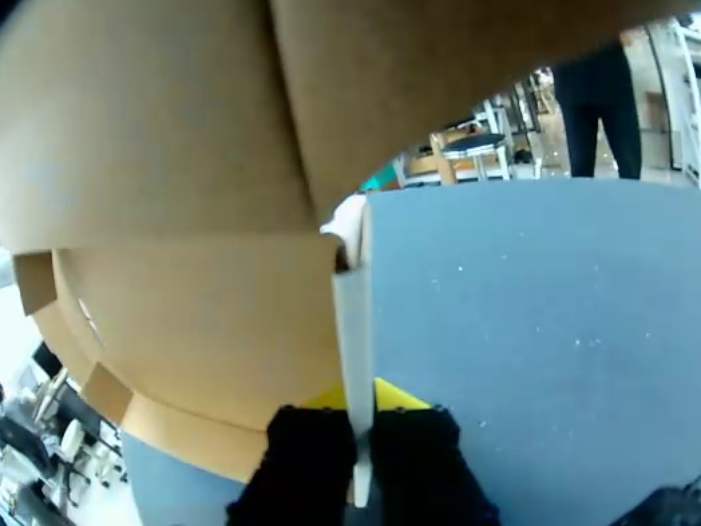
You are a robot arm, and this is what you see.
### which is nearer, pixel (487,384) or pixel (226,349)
pixel (226,349)

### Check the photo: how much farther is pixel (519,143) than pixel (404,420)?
209.3 cm

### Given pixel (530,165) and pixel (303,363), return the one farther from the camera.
pixel (530,165)

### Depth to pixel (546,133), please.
281.1 cm

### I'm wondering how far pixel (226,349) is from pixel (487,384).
15.8 cm

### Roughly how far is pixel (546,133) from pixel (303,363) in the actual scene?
420.4 cm

